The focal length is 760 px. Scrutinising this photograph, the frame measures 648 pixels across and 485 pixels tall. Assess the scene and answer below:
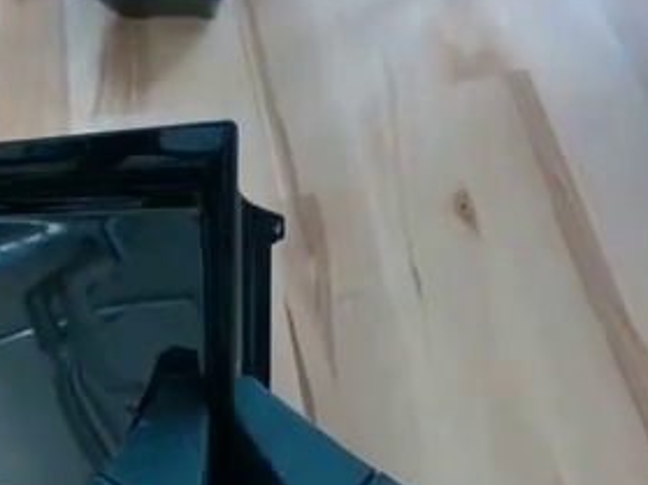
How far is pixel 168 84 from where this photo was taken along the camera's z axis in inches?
14.99

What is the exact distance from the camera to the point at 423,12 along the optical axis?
0.405 meters

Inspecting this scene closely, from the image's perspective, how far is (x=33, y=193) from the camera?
0.377 ft

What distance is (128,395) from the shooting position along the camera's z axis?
4.80 inches

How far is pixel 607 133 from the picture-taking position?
372mm

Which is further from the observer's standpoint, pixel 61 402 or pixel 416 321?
pixel 416 321

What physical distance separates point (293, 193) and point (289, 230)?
0.020m

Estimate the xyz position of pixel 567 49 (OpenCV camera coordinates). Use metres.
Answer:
(0.111, -0.090, 0.395)

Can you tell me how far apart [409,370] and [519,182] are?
0.101 metres

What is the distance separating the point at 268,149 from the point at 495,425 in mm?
157

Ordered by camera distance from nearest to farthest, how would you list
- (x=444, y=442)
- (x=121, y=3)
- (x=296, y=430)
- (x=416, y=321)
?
(x=296, y=430)
(x=444, y=442)
(x=416, y=321)
(x=121, y=3)

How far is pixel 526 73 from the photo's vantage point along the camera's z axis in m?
0.388

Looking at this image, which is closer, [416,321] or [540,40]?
[416,321]

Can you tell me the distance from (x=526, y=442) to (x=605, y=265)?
0.084m

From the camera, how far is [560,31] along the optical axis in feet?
1.313

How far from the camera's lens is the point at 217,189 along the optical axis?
0.354 ft

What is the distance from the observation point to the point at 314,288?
33.0 cm

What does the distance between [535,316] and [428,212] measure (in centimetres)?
6.2

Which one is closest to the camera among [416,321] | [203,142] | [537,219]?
[203,142]

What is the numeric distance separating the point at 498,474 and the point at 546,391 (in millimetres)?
39

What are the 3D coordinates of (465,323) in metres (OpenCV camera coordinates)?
(0.055, 0.033, 0.325)

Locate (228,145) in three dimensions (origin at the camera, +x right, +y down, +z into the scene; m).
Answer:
(-0.013, -0.013, 0.105)
